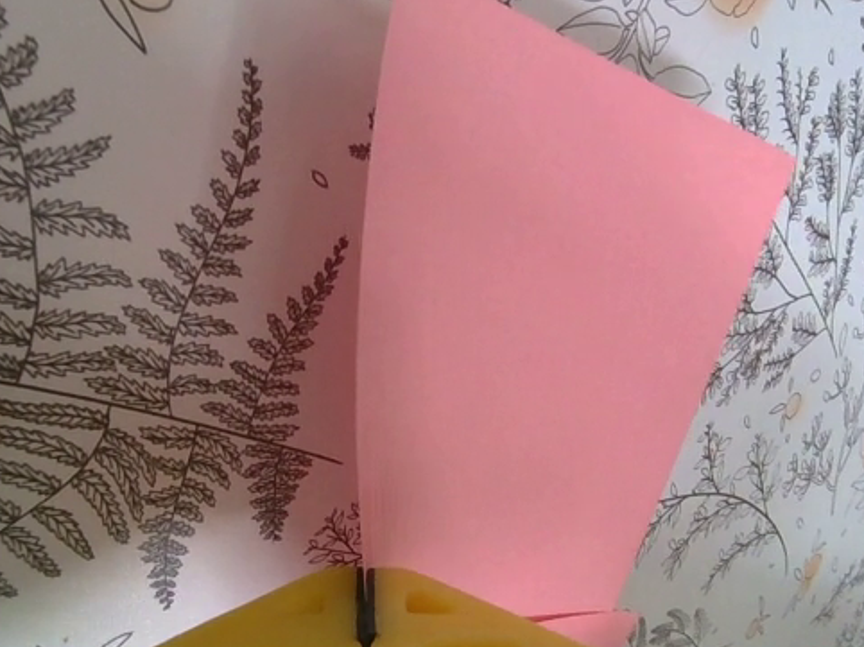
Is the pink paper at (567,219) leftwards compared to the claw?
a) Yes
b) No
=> b
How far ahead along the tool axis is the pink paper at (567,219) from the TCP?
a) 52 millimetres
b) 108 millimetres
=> a
